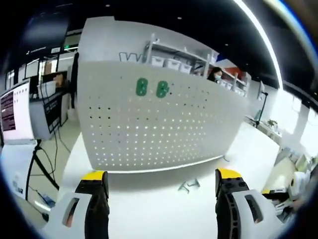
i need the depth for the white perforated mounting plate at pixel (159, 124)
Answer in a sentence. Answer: The camera is separated from the white perforated mounting plate at pixel (159, 124) by 12.0 in.
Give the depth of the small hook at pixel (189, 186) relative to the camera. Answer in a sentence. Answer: The depth of the small hook at pixel (189, 186) is 13.8 in.
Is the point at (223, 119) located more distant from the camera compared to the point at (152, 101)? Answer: Yes.
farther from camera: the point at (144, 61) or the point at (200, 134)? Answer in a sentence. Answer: Of the point at (144, 61) and the point at (200, 134), the camera is farther from the point at (144, 61).
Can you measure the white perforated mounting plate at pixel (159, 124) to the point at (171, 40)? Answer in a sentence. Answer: The vector from the white perforated mounting plate at pixel (159, 124) to the point at (171, 40) has a length of 118.2 in.
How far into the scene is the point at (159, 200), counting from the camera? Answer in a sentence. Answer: Measured from the camera, the point at (159, 200) is 11.1 in away.
